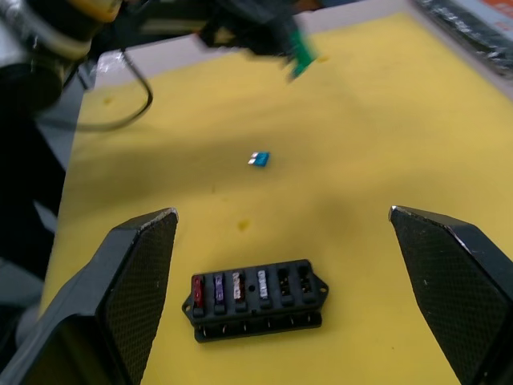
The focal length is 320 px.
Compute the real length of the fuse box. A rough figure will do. 0.11 meters end to end.
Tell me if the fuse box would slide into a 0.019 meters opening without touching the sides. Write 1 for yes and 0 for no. 0
